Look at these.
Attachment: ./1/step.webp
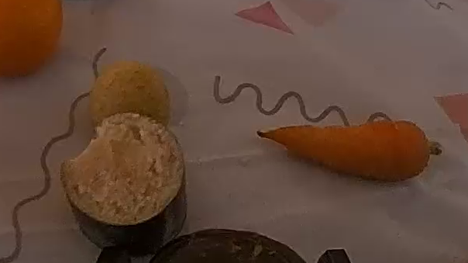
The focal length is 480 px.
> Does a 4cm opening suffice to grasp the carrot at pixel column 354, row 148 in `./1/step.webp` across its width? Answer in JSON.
{"value": true}
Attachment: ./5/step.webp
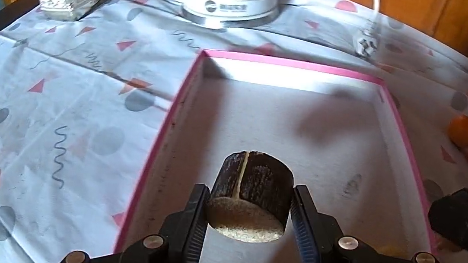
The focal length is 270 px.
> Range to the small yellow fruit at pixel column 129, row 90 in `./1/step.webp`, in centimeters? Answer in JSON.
{"value_cm": 14.1}
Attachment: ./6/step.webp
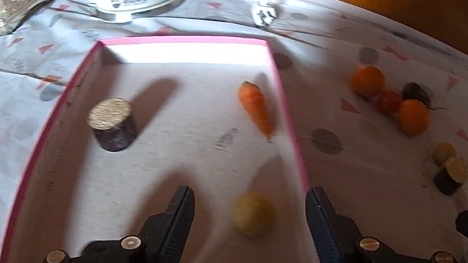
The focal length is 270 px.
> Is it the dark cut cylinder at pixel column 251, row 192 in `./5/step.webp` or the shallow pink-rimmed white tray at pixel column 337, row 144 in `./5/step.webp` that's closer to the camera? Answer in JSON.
{"value": "dark cut cylinder"}
